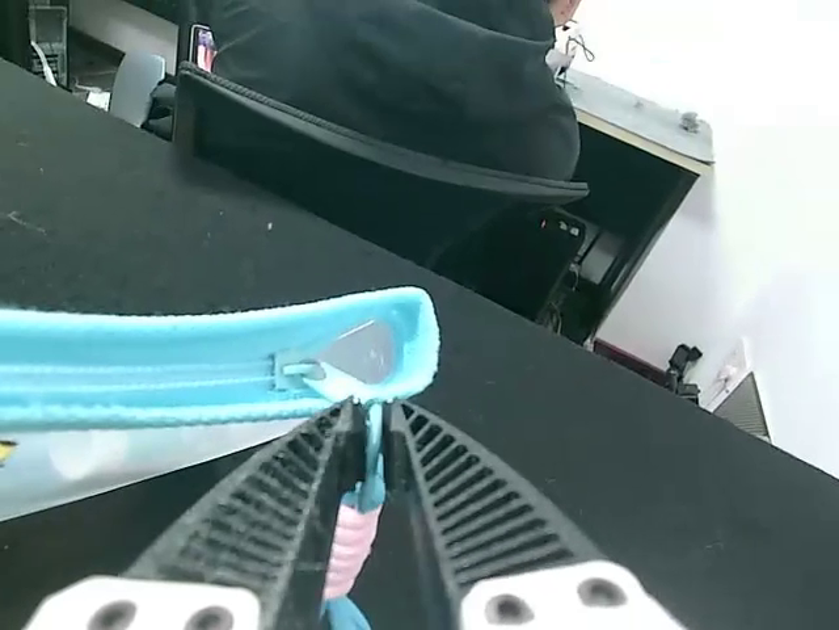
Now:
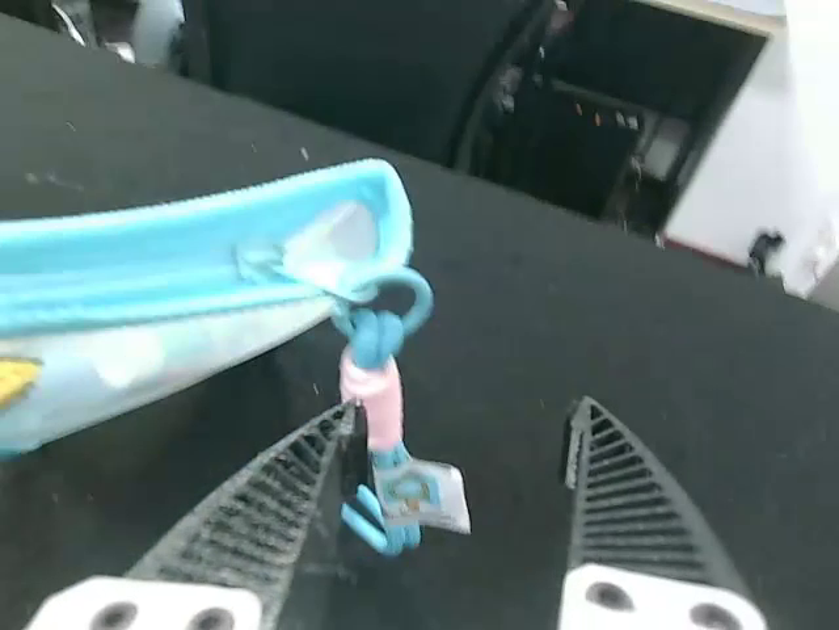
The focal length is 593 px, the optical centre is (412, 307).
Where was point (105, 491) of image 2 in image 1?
[33, 546]
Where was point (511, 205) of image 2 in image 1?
[461, 300]
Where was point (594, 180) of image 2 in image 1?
[536, 279]
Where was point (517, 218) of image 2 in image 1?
[465, 313]
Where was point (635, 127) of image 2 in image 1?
[575, 234]
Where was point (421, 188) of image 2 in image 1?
[379, 274]
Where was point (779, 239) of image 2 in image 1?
[697, 352]
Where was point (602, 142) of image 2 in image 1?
[546, 245]
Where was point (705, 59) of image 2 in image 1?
[643, 185]
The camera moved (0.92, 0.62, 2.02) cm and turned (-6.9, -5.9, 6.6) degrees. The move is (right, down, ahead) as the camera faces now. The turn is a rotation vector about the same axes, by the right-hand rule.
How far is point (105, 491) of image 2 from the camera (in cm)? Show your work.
Same point in image 1: (33, 546)
Lens distortion: small
Corrected for the turn = (33, 546) rotated by (6.9, 5.9, -6.6) degrees = (150, 490)
Disparity in x = 150 − 105 = 45 px
Pixels from centre = 150 − 412 = -262 px
Depth = (focal length × move right − pixels from centre × move ahead) / disparity = (593 × 0.92 − (-262) × 2.02) / 45 = (545.56 − (-529.24)) / 45 = 1074.8 / 45 = 23.9 cm
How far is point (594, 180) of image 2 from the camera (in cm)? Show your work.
Same point in image 1: (536, 279)
Lens distortion: small
Corrected for the turn = (536, 279) rotated by (6.9, 5.9, -6.6) degrees = (595, 187)
Disparity in y = 187 − 180 = 7 px, too small to triangulate
Depth ≈ 117.7 cm
